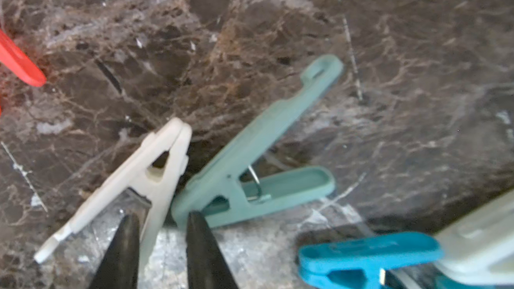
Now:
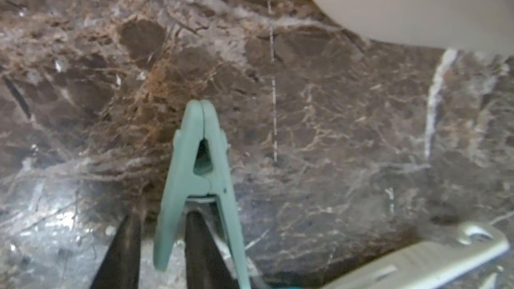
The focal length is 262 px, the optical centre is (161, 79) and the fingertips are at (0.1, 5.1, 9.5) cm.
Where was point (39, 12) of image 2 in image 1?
out of view
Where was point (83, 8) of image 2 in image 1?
out of view
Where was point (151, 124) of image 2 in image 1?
[229, 81]
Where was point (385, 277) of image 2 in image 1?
out of view
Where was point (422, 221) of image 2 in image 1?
out of view
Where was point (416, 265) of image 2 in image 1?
out of view
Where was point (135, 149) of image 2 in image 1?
[216, 108]
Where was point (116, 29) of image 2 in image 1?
[184, 0]
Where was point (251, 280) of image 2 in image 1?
[356, 228]
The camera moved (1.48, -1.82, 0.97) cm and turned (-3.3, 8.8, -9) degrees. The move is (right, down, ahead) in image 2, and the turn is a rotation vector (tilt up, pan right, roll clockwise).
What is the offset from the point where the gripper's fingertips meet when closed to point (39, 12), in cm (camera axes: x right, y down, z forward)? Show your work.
Same point in image 1: out of view, so can't triangulate
Depth ≈ 9.2 cm
Right of the camera ≈ -4.3 cm
Down from the camera ≈ -2.2 cm
Offset = (right, down, depth) - fingertips = (-4.3, -2.2, 9.2) - (0.1, 5.1, 9.5) = (-4.4, -7.3, -0.3) cm
Would the fingertips close on that exact spot? no
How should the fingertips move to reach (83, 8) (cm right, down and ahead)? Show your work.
Same point in image 1: out of view, so can't triangulate
Depth ≈ 9.3 cm
Right of the camera ≈ -2.8 cm
Down from the camera ≈ -2.3 cm
Offset = (right, down, depth) - fingertips = (-2.8, -2.3, 9.3) - (0.1, 5.1, 9.5) = (-2.9, -7.4, -0.2) cm
Would the fingertips close on that exact spot? no
